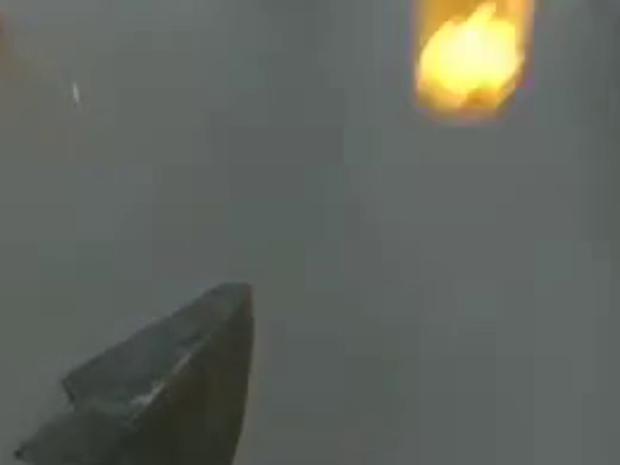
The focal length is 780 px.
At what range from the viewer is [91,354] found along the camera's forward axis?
303 mm

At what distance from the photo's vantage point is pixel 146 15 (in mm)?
395

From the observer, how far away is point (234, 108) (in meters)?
0.361

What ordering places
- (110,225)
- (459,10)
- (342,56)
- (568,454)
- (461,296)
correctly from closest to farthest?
(459,10) → (568,454) → (461,296) → (110,225) → (342,56)

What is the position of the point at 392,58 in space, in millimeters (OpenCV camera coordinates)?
(41, -85, 372)

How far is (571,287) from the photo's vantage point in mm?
304

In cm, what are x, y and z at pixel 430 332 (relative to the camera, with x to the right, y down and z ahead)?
(4.7, 3.8, 29.8)

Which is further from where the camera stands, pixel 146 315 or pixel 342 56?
pixel 342 56

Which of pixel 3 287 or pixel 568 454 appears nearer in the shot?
pixel 568 454

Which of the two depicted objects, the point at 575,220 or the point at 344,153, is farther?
the point at 344,153

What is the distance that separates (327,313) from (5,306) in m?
0.126

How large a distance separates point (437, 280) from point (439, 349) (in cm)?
2.9

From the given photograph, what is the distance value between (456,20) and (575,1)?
0.258 meters

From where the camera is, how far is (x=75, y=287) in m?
0.318

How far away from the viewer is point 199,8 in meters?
0.397

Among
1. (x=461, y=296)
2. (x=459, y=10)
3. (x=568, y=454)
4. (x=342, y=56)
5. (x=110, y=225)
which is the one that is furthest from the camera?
(x=342, y=56)

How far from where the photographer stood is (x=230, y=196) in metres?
0.336

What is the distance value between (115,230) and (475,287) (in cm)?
15.0

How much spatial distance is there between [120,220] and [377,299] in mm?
113

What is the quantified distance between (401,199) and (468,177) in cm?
3.2

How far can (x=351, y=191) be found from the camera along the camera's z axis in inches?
13.14

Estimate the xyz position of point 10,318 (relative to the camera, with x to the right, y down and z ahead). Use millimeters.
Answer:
(-114, 32, 313)

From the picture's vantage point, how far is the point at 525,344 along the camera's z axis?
0.960ft
